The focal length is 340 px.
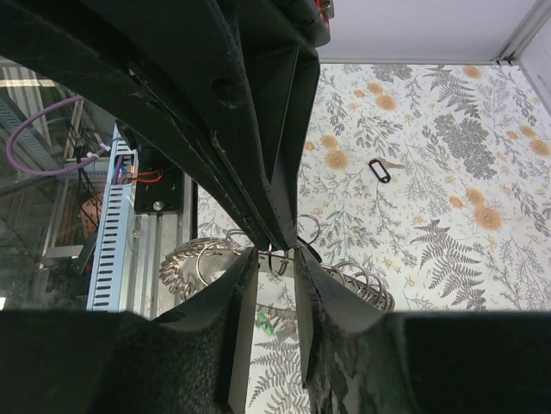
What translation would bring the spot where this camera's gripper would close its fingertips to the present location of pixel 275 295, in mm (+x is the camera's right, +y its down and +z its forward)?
(-4, 96, 310)

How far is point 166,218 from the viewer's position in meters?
0.500

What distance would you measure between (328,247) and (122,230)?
0.300 metres

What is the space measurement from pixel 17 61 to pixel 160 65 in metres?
0.031

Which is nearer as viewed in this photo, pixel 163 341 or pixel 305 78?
pixel 163 341

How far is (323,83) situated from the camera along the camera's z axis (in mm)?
664

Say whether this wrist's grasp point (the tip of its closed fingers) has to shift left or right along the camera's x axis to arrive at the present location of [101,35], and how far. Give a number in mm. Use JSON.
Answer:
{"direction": "left", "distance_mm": 37}

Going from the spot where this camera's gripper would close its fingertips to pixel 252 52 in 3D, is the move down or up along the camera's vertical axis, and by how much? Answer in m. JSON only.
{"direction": "up", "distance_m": 0.073}

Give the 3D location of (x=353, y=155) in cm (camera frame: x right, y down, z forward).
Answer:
(13.0, -9.5, 58.4)

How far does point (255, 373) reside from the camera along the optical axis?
1.353 feet

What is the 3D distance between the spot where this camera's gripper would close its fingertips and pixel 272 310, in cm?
31.5

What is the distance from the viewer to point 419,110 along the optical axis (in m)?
0.650

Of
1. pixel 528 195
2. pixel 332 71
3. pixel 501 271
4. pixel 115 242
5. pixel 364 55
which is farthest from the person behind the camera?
pixel 364 55

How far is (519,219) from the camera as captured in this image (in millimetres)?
553

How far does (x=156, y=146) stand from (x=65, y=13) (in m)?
0.044

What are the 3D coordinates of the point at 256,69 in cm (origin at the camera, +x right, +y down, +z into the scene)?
(-0.8, -5.0, 11.9)

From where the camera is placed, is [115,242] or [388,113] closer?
[115,242]

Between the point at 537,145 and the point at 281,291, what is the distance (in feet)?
1.875

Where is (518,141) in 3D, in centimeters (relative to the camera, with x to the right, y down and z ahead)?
(45.9, -13.2, 63.6)

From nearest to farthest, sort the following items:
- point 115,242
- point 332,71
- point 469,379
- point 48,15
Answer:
point 469,379 → point 48,15 → point 115,242 → point 332,71

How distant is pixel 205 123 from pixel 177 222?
424mm

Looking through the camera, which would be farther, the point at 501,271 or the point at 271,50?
the point at 501,271

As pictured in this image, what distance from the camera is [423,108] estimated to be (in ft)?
2.148

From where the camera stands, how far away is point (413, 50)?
76.0 centimetres

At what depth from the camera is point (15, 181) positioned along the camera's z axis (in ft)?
2.258

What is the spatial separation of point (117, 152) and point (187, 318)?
54.6 cm

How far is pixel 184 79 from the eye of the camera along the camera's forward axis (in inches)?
3.19
